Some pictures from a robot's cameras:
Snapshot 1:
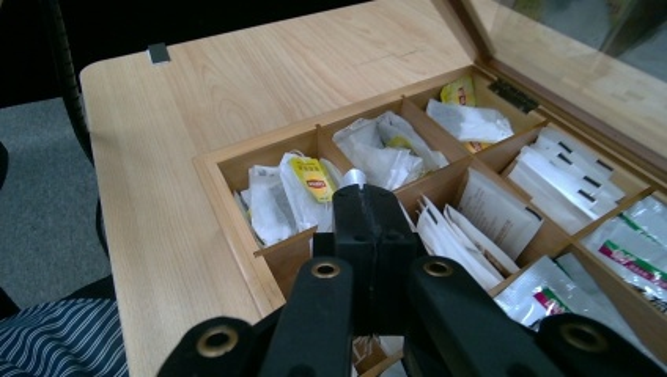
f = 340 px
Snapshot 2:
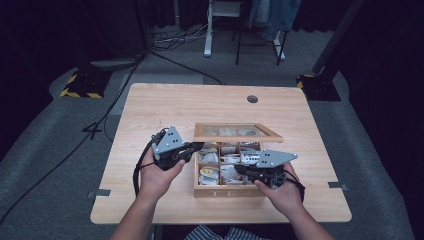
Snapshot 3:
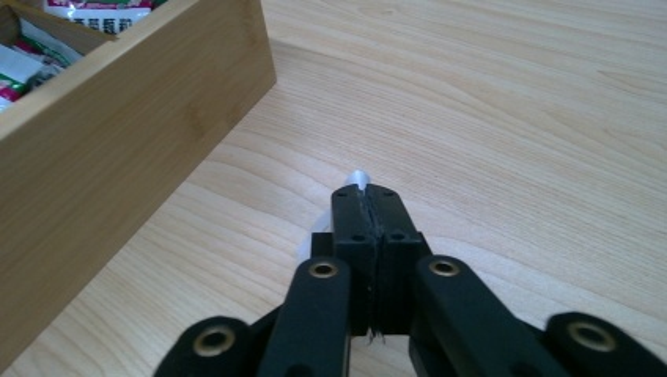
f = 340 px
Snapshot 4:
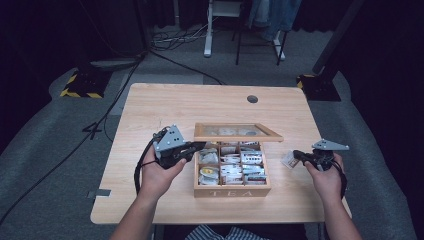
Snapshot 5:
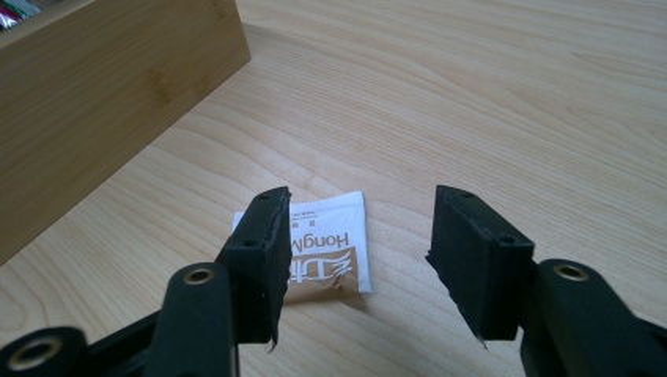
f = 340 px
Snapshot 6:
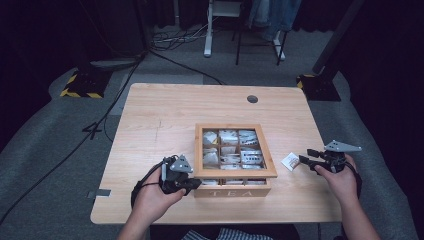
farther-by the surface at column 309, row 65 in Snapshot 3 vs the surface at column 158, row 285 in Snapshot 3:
8.5 cm.
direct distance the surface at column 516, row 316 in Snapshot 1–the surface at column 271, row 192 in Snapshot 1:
14.1 cm.
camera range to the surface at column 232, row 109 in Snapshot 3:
20.0 cm.
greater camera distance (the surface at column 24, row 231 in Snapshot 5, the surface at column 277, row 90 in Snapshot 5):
The surface at column 277, row 90 in Snapshot 5.
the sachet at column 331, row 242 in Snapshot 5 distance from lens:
14.6 cm.
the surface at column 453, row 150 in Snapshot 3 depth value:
19.2 cm.
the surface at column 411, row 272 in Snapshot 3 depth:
7.8 cm.
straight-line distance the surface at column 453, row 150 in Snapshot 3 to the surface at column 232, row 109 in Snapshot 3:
13.0 cm.
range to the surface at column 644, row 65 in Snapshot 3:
22.5 cm.
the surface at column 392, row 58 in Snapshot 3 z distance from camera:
24.0 cm.
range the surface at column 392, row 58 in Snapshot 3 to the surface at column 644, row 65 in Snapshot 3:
16.5 cm.
